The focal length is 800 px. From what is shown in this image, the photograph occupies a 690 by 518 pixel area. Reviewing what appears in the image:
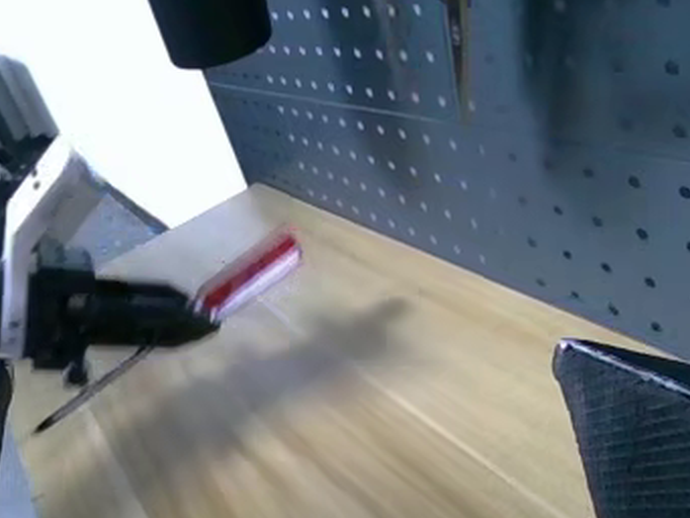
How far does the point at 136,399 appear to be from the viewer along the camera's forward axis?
1.706 ft

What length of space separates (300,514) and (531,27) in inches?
9.40

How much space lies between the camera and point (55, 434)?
1.684 feet

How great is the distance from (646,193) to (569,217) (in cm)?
5.2

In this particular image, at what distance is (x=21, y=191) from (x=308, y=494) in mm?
213

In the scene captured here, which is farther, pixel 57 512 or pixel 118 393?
pixel 118 393

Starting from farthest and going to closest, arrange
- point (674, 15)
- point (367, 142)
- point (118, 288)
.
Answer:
1. point (367, 142)
2. point (118, 288)
3. point (674, 15)

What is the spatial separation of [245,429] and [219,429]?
0.75 inches

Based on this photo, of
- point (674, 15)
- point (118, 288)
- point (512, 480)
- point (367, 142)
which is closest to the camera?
point (674, 15)

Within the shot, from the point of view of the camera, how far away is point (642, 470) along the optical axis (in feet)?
0.290

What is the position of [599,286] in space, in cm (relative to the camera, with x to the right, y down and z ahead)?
(11.8, 1.4, 39.8)

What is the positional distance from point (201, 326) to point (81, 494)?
0.403 feet

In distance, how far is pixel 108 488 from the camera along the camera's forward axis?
444mm

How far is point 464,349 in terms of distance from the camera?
44.7 cm

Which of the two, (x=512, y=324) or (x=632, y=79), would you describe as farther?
(x=512, y=324)

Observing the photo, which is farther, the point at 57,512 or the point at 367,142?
the point at 367,142

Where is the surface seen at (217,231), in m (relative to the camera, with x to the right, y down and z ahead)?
(-0.115, -0.024, 0.718)

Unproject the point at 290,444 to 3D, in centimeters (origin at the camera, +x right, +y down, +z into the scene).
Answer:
(-3.0, 10.1, 42.9)

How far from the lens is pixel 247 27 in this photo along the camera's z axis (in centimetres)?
45.2

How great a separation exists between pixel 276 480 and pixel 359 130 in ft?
0.785

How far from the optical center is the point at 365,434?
0.415 meters

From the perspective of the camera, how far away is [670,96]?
30.9 centimetres

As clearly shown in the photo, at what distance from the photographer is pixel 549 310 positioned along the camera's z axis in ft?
1.465
